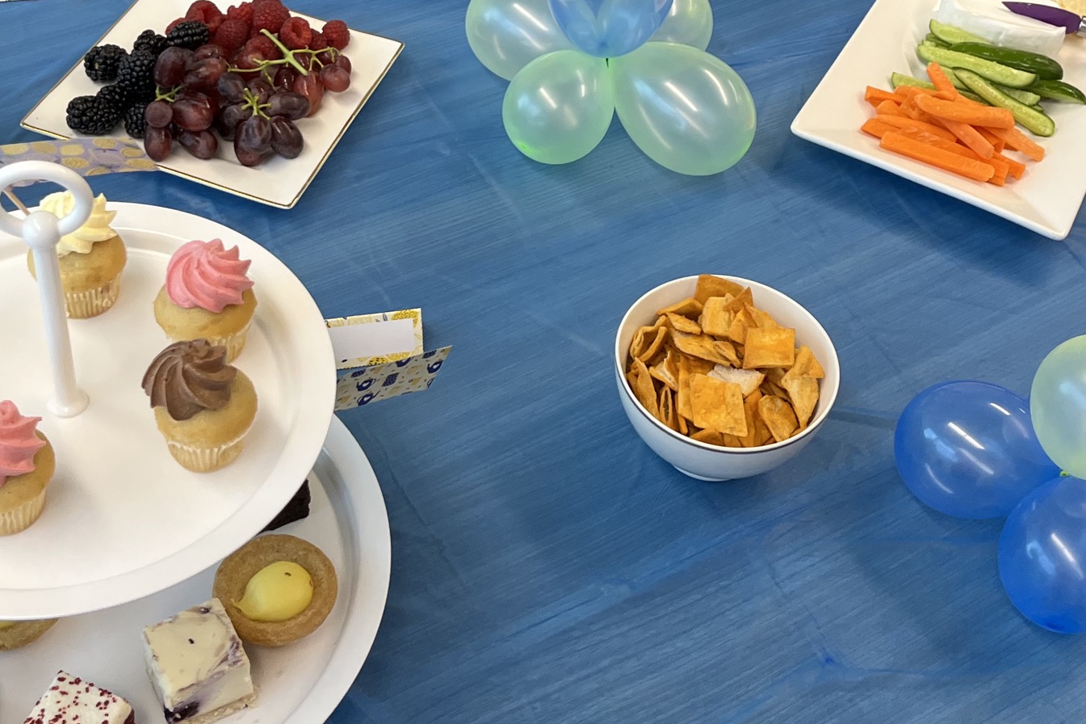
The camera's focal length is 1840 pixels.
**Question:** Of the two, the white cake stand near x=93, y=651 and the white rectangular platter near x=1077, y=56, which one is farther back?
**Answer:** Probably the white rectangular platter.

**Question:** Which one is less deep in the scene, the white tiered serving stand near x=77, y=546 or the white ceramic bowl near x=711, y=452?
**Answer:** That would be the white tiered serving stand.

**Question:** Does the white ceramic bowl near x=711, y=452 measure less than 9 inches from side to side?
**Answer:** Yes

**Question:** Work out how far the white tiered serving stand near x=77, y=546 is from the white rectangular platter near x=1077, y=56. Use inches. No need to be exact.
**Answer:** Somewhere around 27 inches.

